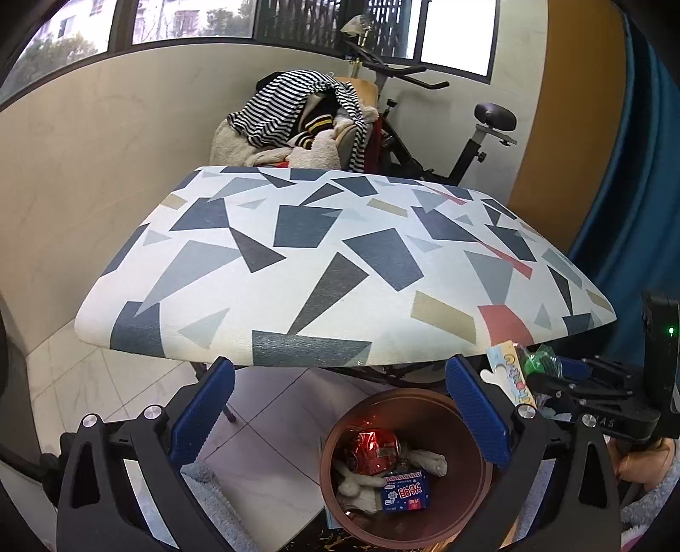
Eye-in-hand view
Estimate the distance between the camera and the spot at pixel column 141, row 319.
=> The spot at pixel column 141, row 319 sits about 235mm away.
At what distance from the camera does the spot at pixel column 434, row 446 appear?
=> Somewhere near 409mm.
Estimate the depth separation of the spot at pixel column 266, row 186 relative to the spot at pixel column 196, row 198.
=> Something like 75mm.
